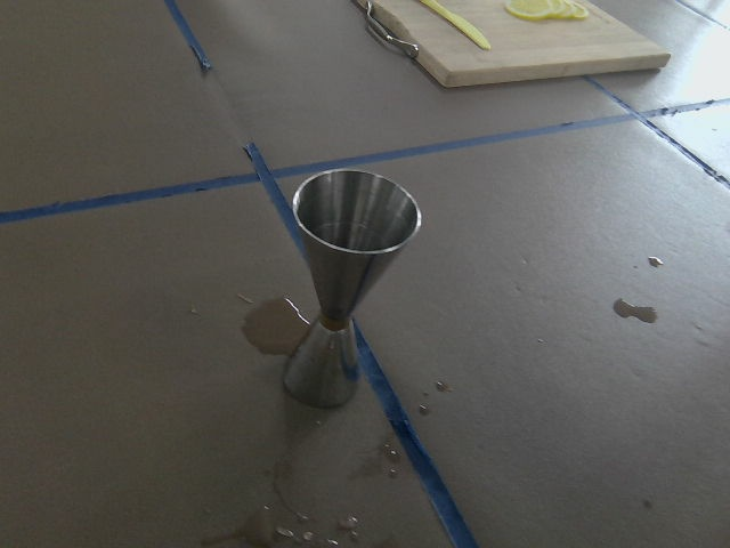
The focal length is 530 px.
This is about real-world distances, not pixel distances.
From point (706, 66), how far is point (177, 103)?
0.649 meters

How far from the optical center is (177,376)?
0.268 m

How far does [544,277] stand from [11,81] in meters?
0.431

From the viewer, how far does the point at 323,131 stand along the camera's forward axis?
1.424ft

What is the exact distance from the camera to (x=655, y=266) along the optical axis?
1.268 feet

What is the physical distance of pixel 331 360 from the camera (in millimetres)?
259

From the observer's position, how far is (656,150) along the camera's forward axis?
505 millimetres

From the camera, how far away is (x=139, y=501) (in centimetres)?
22.6

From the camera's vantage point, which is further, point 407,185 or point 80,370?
point 407,185

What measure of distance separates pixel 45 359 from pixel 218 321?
0.085m

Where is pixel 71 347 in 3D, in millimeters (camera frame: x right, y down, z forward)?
(-149, 36, 268)

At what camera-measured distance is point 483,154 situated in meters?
0.450

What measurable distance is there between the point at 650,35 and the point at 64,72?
715 mm

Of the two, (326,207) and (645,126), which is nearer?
(326,207)

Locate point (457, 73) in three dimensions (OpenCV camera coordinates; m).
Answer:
(0.089, -0.196, 0.512)

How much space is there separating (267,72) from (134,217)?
0.716ft

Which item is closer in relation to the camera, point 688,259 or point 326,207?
point 326,207

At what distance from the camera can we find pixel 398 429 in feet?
0.878

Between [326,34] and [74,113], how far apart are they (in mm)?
273

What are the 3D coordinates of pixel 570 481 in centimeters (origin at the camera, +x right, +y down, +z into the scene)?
(10.2, 10.2, 26.4)

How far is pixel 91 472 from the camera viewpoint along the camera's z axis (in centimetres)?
23.0

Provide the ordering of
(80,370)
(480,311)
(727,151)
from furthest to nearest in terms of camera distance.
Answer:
(727,151) > (480,311) > (80,370)

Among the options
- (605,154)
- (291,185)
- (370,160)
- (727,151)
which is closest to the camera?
(291,185)
